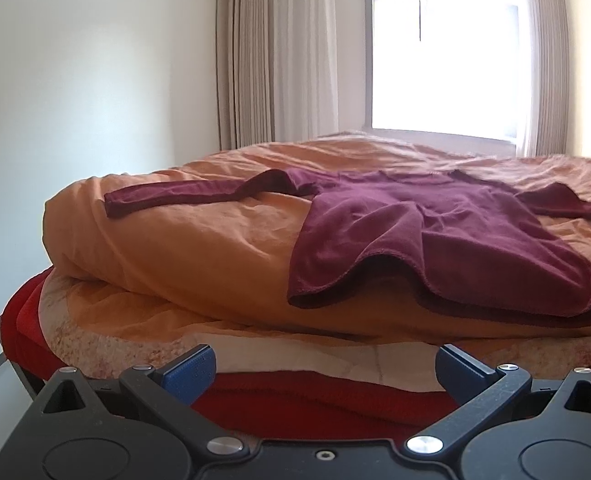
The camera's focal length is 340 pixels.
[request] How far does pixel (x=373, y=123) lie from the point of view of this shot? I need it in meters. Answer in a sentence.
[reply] Pixel (x=373, y=123) sits about 2.94 meters away.
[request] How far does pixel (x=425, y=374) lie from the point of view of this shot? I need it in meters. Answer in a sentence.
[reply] Pixel (x=425, y=374) sits about 0.28 meters away.
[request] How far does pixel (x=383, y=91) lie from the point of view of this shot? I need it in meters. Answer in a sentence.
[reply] Pixel (x=383, y=91) sits about 2.93 meters away.
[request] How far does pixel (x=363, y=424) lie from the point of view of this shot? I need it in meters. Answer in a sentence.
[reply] Pixel (x=363, y=424) sits about 0.29 meters away.
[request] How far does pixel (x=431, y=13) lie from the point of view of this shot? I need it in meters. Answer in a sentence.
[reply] Pixel (x=431, y=13) sits about 2.63 meters away.
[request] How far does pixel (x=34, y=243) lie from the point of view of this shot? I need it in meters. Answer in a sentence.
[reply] Pixel (x=34, y=243) sits about 1.31 meters away.
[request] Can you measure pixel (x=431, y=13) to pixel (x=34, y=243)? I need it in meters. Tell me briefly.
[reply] Around 3.63 meters.
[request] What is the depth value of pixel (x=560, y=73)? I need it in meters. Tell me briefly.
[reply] 2.09 meters from the camera.
